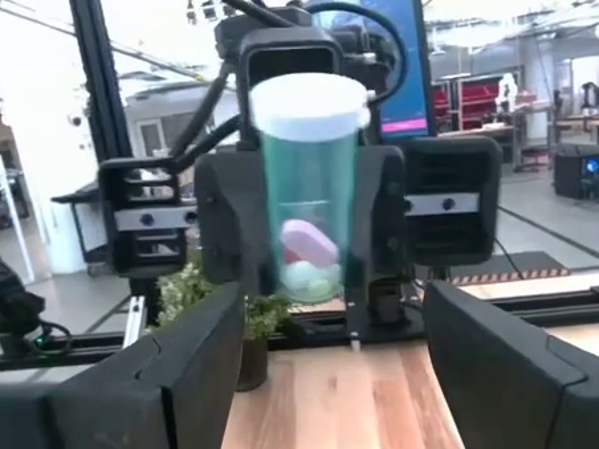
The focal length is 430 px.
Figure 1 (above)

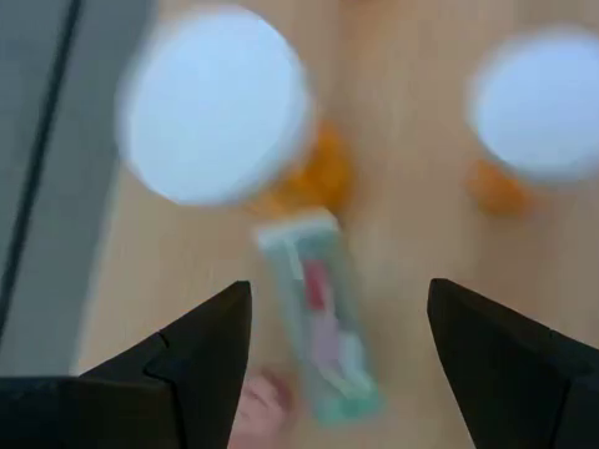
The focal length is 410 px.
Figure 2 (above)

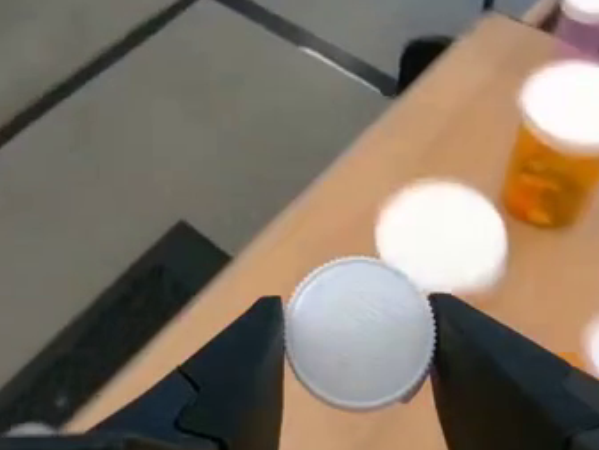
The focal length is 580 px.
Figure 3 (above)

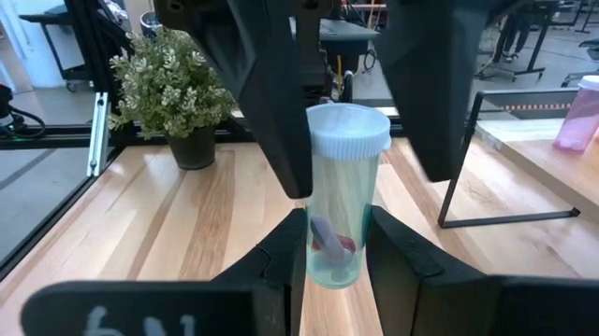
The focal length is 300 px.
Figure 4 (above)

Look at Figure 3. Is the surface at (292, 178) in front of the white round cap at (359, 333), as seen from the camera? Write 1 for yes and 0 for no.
0
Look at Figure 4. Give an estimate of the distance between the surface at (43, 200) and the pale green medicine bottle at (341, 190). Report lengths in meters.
approx. 0.53 m
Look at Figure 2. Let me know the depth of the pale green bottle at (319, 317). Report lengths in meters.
approx. 0.14 m
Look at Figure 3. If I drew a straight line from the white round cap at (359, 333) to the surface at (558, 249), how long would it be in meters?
approx. 0.20 m
